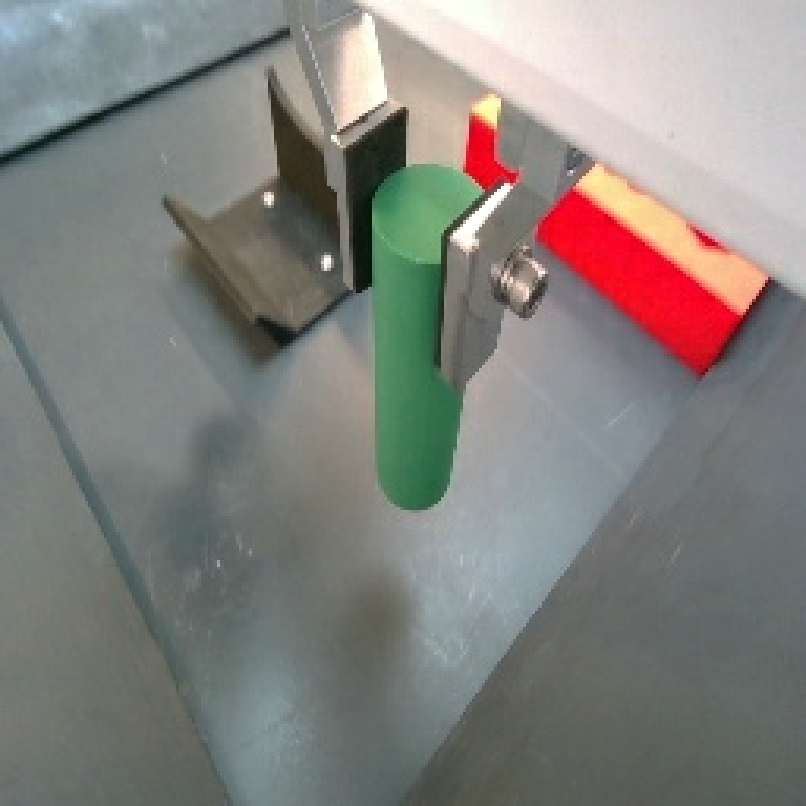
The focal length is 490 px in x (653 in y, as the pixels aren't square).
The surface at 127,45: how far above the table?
2.8 centimetres
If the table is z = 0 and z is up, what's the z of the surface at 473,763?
2.4 centimetres
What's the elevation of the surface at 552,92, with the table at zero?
22.7 centimetres
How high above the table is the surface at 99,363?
0.0 centimetres
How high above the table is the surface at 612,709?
5.6 centimetres
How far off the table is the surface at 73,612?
3.2 centimetres
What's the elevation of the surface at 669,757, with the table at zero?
7.5 centimetres
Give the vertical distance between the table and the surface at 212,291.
0.0 centimetres
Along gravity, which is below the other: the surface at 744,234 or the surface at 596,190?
the surface at 596,190
